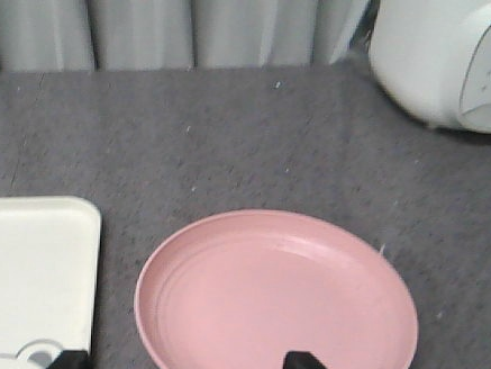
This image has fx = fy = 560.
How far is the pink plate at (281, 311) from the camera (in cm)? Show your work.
Real size: about 19.5 cm
Opposite edges: (142, 339), (406, 287)
Size in pixels = sqrt((406 - 142)^2 + (339 - 287)^2) = 269 px
Depth = focal length * real size / size in pixels = 560 * 19.5 / 269 = 40.6 cm
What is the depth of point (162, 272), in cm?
43.1
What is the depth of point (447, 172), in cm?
56.1
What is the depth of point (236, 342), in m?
0.398
